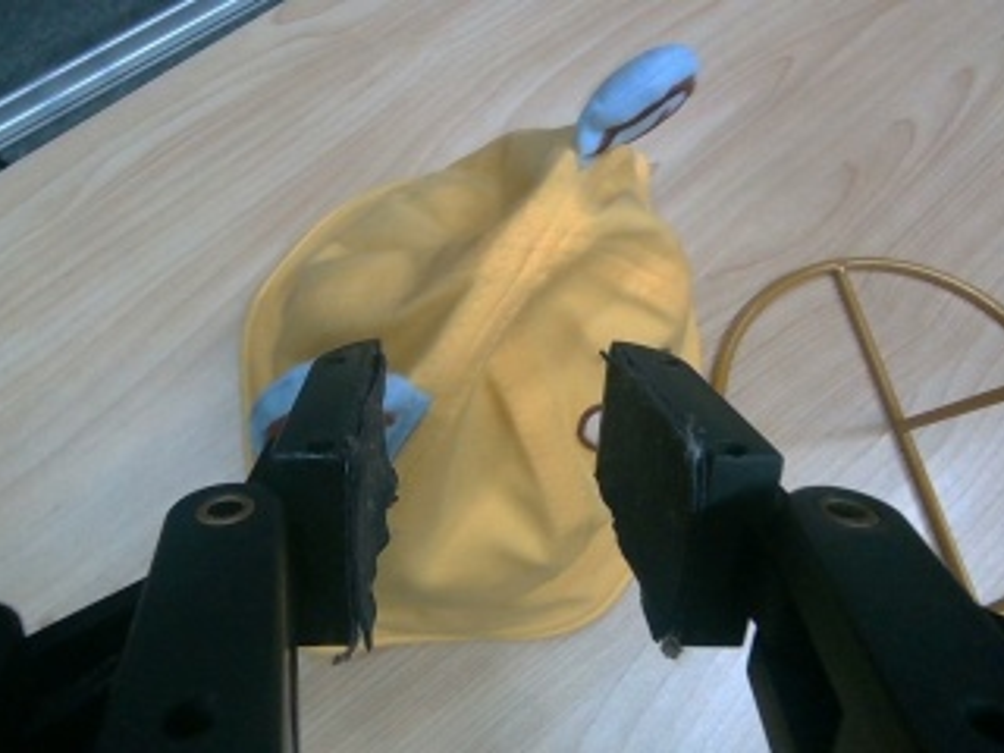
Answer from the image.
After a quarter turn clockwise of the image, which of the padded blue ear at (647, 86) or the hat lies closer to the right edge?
the padded blue ear
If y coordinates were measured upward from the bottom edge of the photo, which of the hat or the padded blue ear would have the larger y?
the padded blue ear
